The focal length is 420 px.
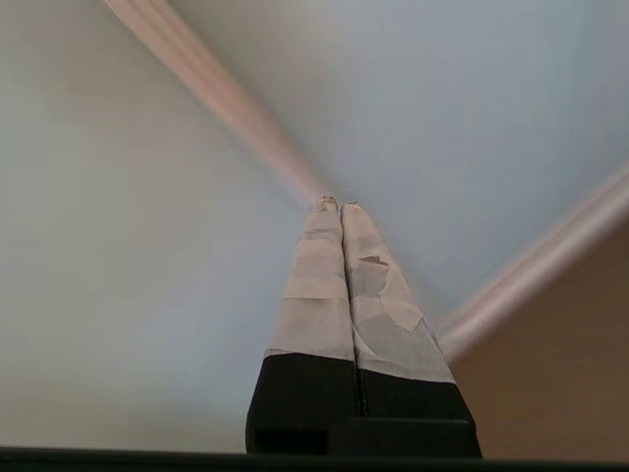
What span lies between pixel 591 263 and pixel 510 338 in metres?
0.23

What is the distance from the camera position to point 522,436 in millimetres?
813

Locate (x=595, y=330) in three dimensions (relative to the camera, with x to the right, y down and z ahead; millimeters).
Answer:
(560, 188, 856)

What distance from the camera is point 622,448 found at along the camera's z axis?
0.76m

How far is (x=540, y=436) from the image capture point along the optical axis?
2.639 feet

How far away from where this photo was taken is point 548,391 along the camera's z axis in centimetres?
83.2

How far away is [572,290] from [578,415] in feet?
0.81

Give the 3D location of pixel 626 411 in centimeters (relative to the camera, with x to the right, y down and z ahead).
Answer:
(56.7, 32.0, 78.3)

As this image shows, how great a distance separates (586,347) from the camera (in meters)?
0.85

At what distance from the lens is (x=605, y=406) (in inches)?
31.32

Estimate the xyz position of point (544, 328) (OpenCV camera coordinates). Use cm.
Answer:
(47.4, 19.0, 88.4)

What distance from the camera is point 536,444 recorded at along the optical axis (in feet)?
2.63

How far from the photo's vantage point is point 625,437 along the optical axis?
76.6 cm

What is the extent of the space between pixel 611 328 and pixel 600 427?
19.0cm

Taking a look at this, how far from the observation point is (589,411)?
0.80 meters
